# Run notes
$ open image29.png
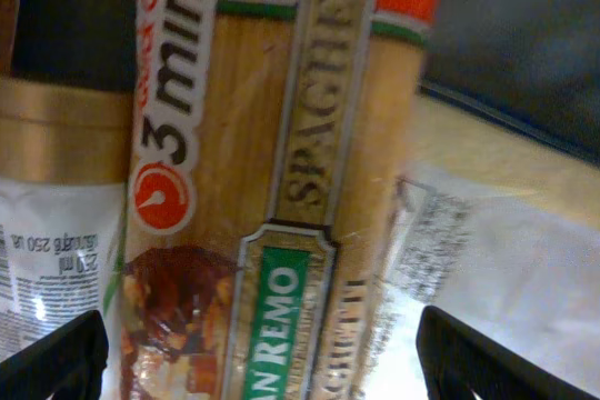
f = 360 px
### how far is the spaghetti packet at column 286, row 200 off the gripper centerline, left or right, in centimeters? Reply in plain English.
Approximately 0.6 cm right.

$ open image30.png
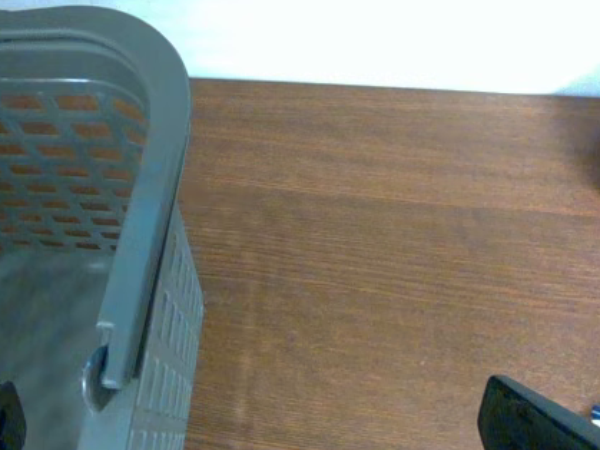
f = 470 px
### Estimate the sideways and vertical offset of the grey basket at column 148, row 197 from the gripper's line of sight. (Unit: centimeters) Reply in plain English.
Translate 4.5 cm left and 0.1 cm up.

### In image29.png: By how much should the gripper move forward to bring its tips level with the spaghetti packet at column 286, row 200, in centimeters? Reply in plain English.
I'd say 1.0 cm.

